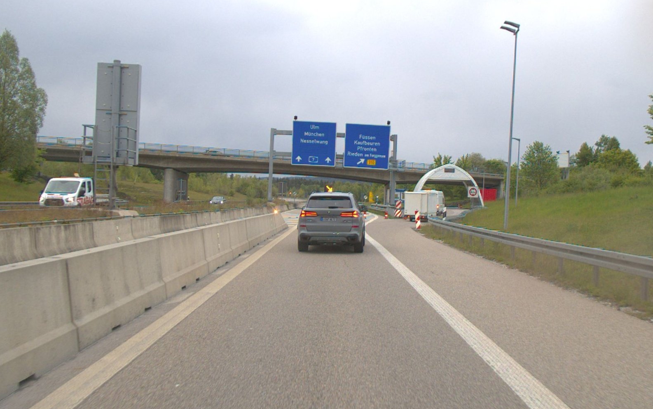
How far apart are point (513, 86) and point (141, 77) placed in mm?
20001

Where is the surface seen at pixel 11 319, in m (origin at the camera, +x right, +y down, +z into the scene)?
(-2.46, 0.85, 5.27)

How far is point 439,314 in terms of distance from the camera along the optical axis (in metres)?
9.19

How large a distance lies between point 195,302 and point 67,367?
397cm

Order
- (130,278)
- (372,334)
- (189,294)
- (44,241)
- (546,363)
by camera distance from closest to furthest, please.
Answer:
(546,363) → (372,334) → (130,278) → (189,294) → (44,241)

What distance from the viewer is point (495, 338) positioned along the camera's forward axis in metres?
7.58

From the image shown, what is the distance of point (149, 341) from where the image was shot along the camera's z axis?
7.27 metres

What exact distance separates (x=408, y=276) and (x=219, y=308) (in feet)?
18.2

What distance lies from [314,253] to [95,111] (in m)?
9.19

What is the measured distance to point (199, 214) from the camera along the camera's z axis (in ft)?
107

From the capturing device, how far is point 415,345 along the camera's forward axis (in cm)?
718

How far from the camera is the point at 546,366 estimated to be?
6.35 m

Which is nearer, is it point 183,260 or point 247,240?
point 183,260

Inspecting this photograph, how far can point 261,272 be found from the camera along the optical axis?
1447 centimetres

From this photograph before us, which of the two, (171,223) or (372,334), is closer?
(372,334)

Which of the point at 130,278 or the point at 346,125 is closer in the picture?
the point at 130,278

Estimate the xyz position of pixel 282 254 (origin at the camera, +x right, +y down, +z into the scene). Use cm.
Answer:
(-128, 137, 1933)

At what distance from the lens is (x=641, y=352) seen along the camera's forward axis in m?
6.91

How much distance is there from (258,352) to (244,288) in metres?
5.04

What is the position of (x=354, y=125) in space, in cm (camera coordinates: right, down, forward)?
(329, -897, 7936)

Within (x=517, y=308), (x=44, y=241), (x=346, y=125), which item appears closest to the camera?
(x=517, y=308)

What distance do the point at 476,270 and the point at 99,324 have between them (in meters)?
10.2

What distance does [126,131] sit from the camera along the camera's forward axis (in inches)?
889
